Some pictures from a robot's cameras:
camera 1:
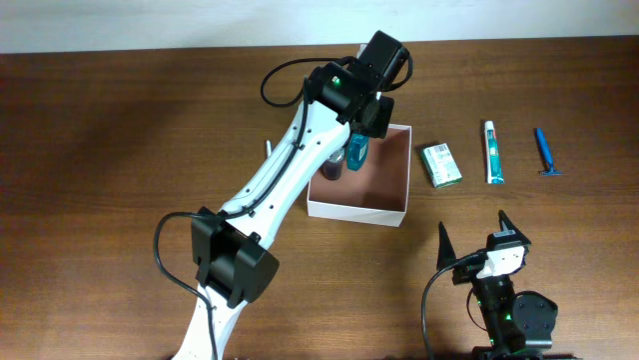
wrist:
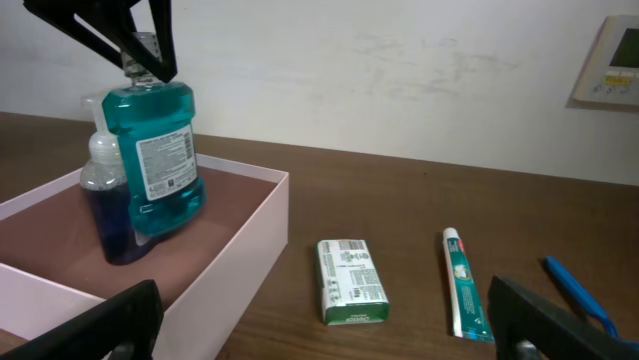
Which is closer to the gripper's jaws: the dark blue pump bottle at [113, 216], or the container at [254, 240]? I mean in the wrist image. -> The container
